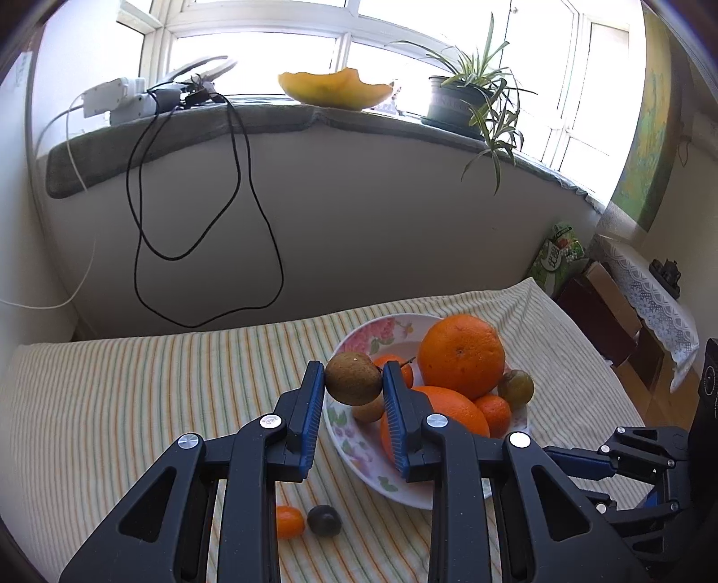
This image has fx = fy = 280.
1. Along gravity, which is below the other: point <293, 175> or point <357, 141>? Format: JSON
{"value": "point <293, 175>"}
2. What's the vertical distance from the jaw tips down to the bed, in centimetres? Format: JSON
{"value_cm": 9.2}
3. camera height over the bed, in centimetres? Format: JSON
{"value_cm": 20.4}
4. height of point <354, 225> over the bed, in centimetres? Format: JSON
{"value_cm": 0.0}
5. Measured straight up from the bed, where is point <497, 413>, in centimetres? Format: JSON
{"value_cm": 4.6}
